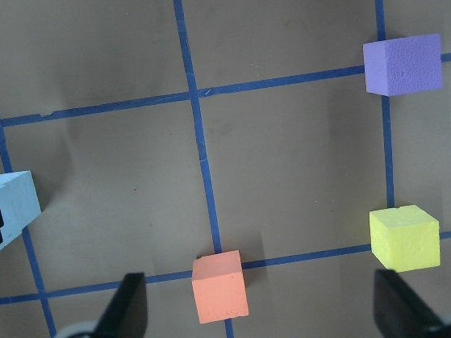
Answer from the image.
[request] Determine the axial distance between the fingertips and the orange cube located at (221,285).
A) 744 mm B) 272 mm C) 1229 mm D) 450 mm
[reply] B
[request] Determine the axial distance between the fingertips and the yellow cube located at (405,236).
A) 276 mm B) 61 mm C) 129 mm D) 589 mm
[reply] A
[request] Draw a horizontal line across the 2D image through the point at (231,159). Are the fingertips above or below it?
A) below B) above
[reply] A
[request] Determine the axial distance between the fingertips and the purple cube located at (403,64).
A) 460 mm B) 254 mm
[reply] B
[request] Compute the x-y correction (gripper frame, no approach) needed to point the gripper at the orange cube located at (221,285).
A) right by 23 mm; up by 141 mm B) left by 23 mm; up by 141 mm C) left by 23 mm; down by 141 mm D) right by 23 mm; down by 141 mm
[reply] C
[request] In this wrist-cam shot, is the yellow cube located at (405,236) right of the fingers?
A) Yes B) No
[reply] A
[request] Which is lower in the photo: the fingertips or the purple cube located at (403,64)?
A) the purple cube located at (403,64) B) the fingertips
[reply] B
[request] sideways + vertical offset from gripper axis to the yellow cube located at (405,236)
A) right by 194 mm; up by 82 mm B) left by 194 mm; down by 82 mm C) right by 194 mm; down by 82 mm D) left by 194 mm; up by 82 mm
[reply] C
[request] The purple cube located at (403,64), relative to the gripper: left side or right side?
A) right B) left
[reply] A
